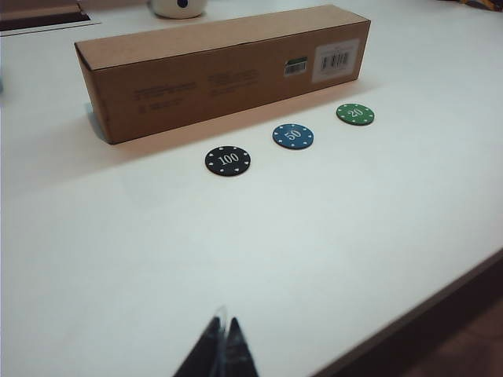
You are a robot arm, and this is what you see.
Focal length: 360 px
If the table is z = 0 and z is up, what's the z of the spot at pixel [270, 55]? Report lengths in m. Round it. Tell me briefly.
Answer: It's 0.05 m up.
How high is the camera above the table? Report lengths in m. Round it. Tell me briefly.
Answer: It's 0.19 m up.
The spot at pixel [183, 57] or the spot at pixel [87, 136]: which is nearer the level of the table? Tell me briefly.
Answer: It's the spot at pixel [87, 136].
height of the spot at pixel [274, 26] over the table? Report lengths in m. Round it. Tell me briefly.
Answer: It's 0.07 m up.
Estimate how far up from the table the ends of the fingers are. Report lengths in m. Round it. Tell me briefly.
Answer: The drop is 0.10 m.
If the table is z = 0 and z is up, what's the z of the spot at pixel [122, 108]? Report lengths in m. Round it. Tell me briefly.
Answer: It's 0.03 m up.
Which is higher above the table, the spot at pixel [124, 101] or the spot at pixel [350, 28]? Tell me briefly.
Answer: It's the spot at pixel [350, 28].
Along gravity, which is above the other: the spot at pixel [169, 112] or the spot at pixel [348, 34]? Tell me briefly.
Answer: It's the spot at pixel [348, 34].
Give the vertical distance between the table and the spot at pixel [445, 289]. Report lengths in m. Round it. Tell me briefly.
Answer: It's 0.00 m up.
